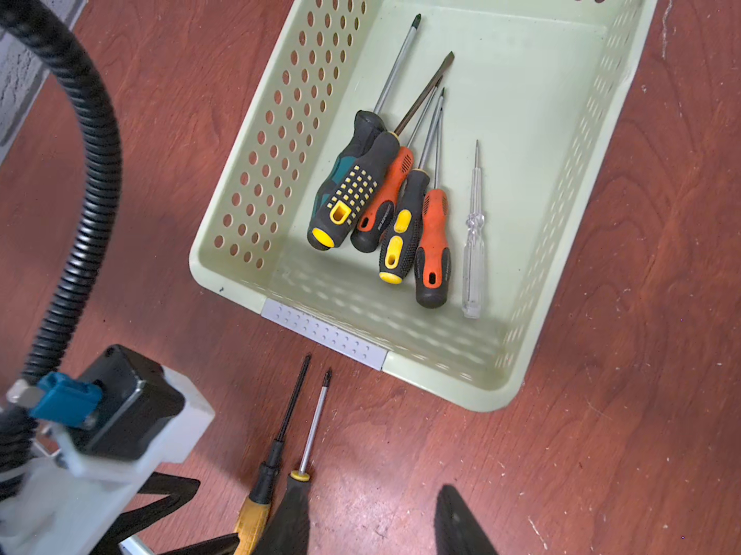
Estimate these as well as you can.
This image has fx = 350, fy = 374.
### how much to nudge the hand left or right for the pale green bin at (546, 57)
12.8 cm to the right.

### How far is the fingertip position from the orange-and-black-handled screwdriver at (376, 216)?
20.7 cm.

### Estimate how far from the lens the pale green bin is.
27.5 cm.

